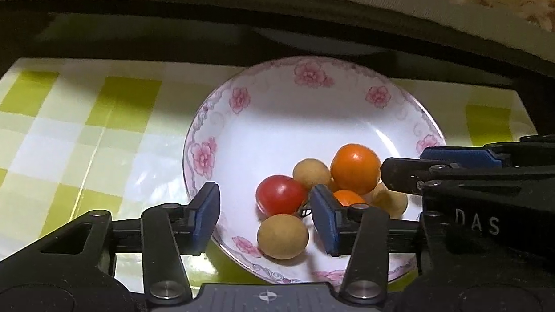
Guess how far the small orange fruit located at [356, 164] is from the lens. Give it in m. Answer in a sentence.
The camera sees the small orange fruit located at [356, 164] at a depth of 0.20 m.
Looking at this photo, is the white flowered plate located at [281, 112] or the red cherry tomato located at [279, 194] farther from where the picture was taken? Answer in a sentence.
In this photo, of the white flowered plate located at [281, 112] and the red cherry tomato located at [279, 194], the more distant one is the white flowered plate.
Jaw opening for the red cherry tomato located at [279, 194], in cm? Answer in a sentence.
Side to side, the width of the red cherry tomato located at [279, 194] is about 3 cm.
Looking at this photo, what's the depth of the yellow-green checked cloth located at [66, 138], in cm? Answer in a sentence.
Along the camera's viewing axis, the yellow-green checked cloth located at [66, 138] is 24 cm out.
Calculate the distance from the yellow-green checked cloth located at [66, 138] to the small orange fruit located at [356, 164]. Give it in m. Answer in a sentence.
Taking depth into account, the yellow-green checked cloth located at [66, 138] and the small orange fruit located at [356, 164] are 0.22 m apart.
